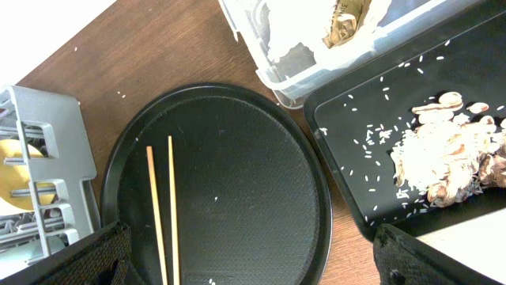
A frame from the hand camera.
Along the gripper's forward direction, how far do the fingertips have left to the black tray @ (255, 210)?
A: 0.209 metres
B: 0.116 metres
A

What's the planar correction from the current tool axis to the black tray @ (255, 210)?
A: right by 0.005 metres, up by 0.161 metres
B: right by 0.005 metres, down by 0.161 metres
B

